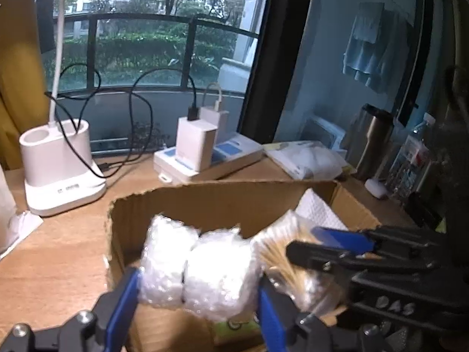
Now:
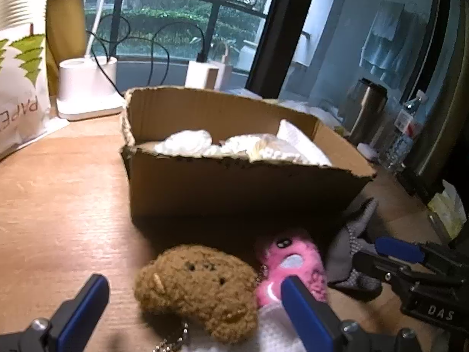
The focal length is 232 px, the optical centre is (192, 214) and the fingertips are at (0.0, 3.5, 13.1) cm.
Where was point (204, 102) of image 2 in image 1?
[207, 198]
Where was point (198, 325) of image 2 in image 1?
out of view
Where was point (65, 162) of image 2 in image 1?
[47, 293]
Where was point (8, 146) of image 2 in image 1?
out of view
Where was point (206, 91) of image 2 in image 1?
[211, 184]
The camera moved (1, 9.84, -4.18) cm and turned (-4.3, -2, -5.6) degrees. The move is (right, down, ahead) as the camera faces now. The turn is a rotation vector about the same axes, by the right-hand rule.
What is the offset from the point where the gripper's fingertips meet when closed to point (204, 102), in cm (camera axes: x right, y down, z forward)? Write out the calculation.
Match in image 1: (207, 198)
Lens distortion: too large to triangulate
Depth ≈ 23.7 cm
Right of the camera ≈ 1.3 cm
Down from the camera ≈ -12.5 cm
From the fingertips = (right, down, depth) − fingertips = (1.3, -12.5, 23.7) − (0.0, 3.5, 13.1) = (1.3, -16.0, 10.6) cm
Would the fingertips close on that exact spot? no
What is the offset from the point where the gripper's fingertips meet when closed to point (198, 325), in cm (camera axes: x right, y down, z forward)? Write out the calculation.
Match in image 1: out of view, so can't triangulate
Depth ≈ 11.8 cm
Right of the camera ≈ 0.3 cm
Down from the camera ≈ 6.1 cm
From the fingertips = (right, down, depth) − fingertips = (0.3, 6.1, 11.8) − (0.0, 3.5, 13.1) = (0.3, 2.6, -1.3) cm
Would the fingertips close on that exact spot? no
